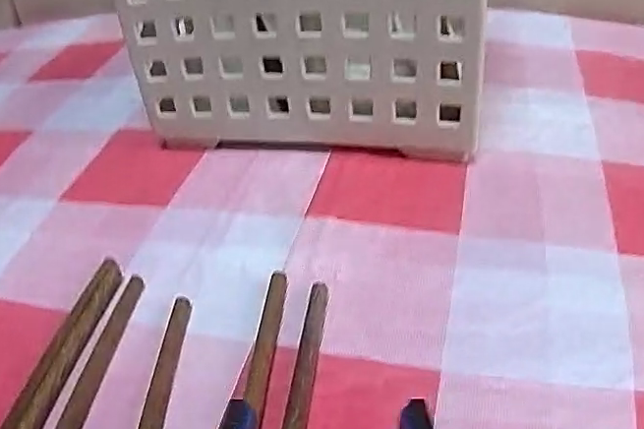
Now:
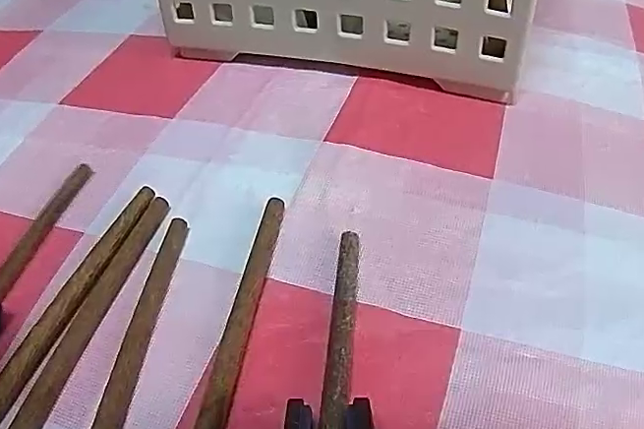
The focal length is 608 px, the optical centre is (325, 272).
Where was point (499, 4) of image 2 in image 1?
[451, 73]
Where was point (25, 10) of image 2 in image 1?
[15, 110]
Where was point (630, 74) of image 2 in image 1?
[582, 118]
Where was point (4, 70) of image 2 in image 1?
[2, 169]
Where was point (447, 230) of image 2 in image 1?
[422, 285]
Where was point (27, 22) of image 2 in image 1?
[18, 121]
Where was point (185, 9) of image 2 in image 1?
[167, 103]
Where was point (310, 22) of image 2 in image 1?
[282, 107]
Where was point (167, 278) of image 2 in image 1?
[176, 351]
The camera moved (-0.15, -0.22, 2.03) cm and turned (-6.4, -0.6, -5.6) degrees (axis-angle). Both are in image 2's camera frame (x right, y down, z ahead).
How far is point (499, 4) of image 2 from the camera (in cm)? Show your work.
Match in image 1: (451, 73)
Lens distortion: too large to triangulate
Depth ≈ 17.9 cm
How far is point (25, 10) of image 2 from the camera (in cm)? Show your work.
Match in image 1: (15, 110)
Lens distortion: too large to triangulate
Depth ≈ 28.9 cm
